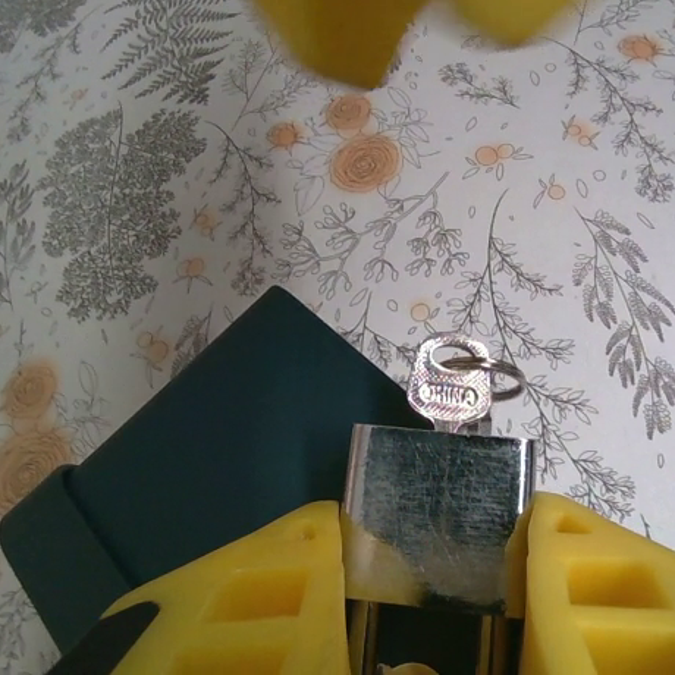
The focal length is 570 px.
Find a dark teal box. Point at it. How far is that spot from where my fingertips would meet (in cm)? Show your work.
Where the fingertips would meet: pixel (432, 533), depth ≈ 9.4 cm
Dark teal box: pixel (197, 462), depth ≈ 11.0 cm
Ahead = object depth − fingertip depth = 11.0 − 9.4 = 1.6 cm
Right of the fingertips ≈ -4.5 cm
Down from the fingertips ≈ -0.7 cm
Straight-line distance = √(ahead² + right² + down²) = √(1.6² + (-4.5)² + (-0.7)²) = 4.8 cm
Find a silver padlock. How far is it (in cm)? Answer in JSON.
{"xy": [439, 502], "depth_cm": 8.5}
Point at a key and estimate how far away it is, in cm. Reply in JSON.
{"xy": [446, 392], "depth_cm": 9.6}
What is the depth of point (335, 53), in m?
0.09
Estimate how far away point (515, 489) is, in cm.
8.5
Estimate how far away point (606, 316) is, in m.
0.25
